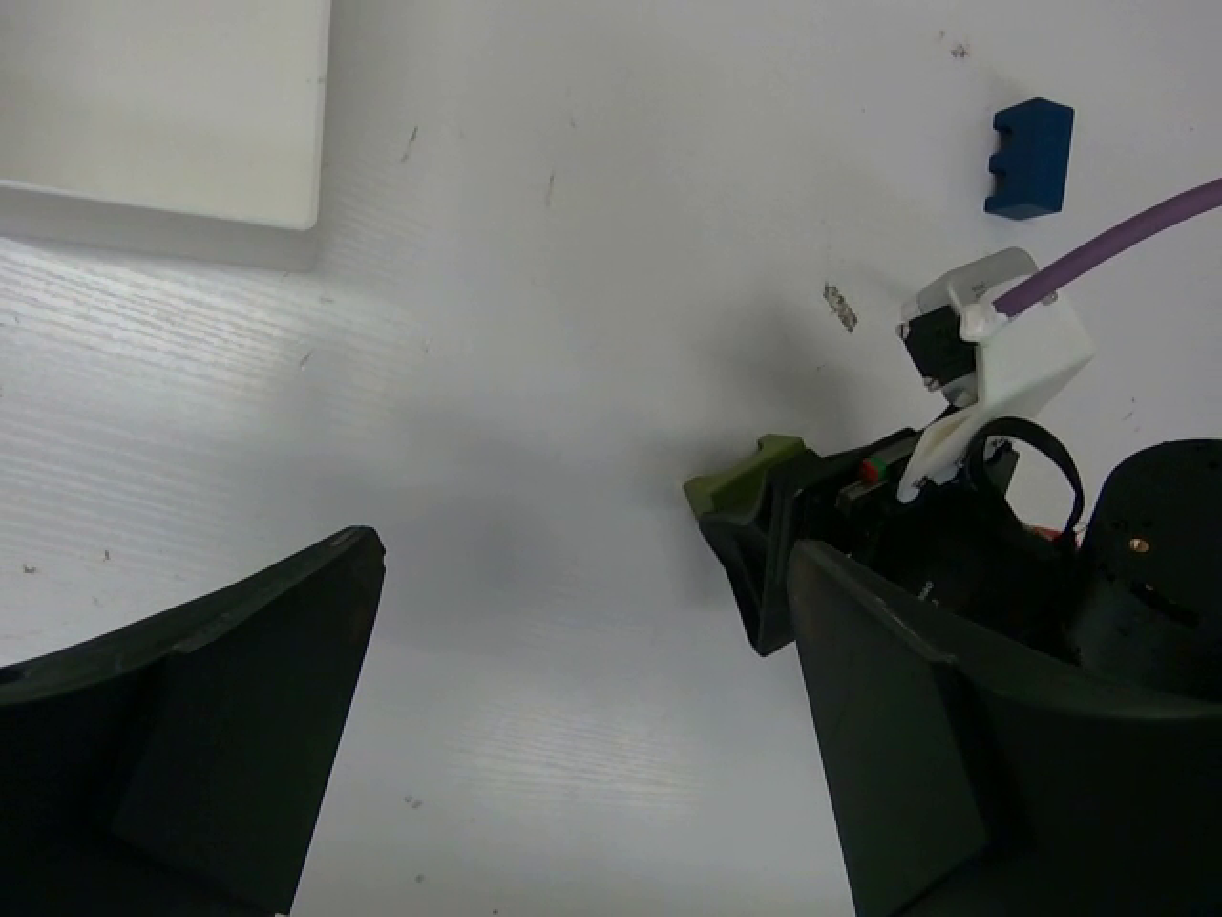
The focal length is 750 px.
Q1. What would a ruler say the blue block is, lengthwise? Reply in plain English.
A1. At its longest, the blue block measures roughly 6.3 centimetres.

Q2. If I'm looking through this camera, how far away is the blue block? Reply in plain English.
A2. The estimated depth of the blue block from the camera is 42.3 centimetres.

